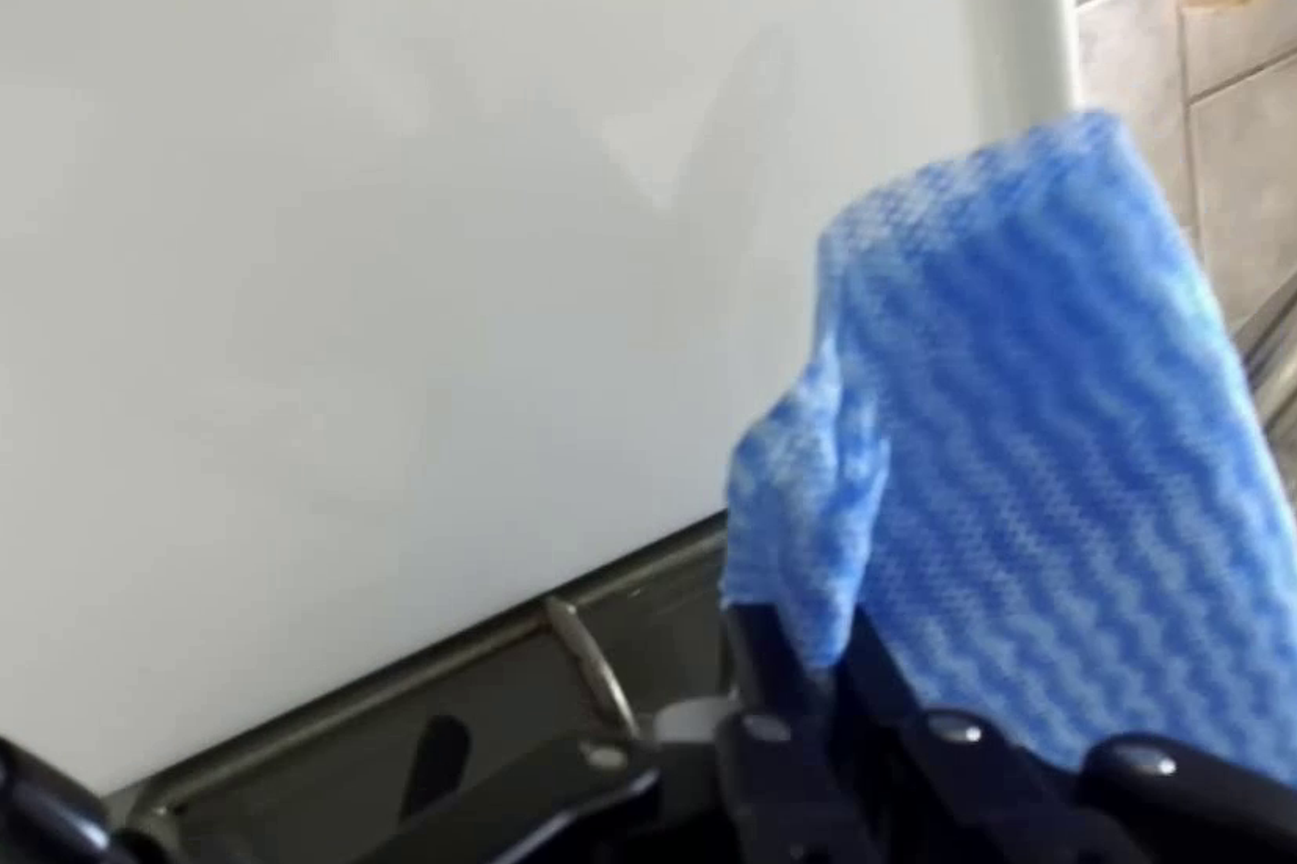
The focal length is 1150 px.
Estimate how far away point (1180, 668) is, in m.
0.161
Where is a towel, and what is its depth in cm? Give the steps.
Position in the image: (1048, 460)
Edge pixels: (778, 611), (1266, 442)
Size in pixels = √((1266 - 778)² + (611 - 442)²) = 516 px
True size ≈ 6.6 cm
Distance = focal length · true size / size in pixels = 1150 · 6.6 / 516 = 14.7 cm
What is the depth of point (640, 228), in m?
0.243
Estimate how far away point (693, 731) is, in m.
0.141
